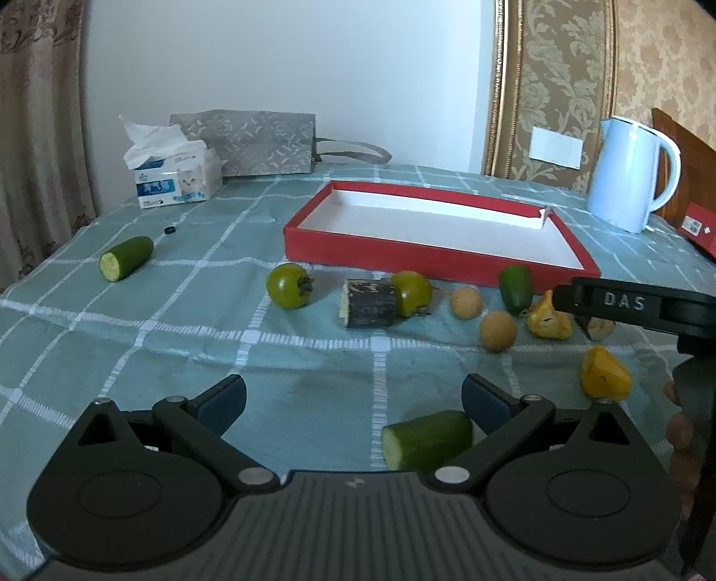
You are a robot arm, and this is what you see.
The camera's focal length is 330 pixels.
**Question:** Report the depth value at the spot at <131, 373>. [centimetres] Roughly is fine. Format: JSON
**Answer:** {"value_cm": 19}

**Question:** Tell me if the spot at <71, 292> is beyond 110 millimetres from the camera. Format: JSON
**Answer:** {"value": true}

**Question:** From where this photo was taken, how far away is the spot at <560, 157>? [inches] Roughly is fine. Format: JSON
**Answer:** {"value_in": 29}

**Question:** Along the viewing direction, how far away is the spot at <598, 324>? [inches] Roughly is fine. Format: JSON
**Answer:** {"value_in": 9}

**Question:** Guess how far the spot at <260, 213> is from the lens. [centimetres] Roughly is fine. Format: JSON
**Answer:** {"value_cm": 42}

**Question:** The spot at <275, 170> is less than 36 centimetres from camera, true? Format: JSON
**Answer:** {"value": false}

